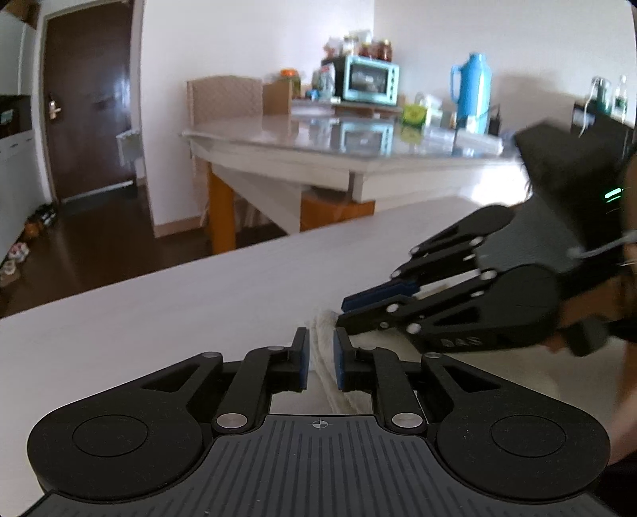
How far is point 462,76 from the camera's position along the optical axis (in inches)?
34.64

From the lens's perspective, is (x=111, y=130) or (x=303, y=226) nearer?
(x=303, y=226)

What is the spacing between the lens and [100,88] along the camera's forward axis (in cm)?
198.5

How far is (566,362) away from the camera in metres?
0.19

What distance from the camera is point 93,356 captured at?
0.580 ft

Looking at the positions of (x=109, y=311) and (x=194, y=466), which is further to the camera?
(x=109, y=311)

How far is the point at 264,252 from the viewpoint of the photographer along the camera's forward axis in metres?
0.33

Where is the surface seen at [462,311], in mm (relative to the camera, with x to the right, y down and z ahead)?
(75, 26, 144)

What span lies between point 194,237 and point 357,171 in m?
1.60

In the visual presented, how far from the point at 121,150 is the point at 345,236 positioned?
2.54 m

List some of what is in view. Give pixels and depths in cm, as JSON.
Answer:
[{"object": "towel", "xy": [325, 358], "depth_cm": 18.7}]

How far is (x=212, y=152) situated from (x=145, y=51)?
54.19 inches

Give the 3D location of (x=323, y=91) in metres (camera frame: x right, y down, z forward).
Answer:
(0.026, -1.083, 1.668)

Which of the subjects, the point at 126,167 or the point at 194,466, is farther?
the point at 126,167

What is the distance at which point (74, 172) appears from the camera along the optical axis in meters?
2.22

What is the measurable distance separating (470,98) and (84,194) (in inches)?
133.86

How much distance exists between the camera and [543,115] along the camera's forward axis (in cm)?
107.0

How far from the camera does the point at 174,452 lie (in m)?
0.05
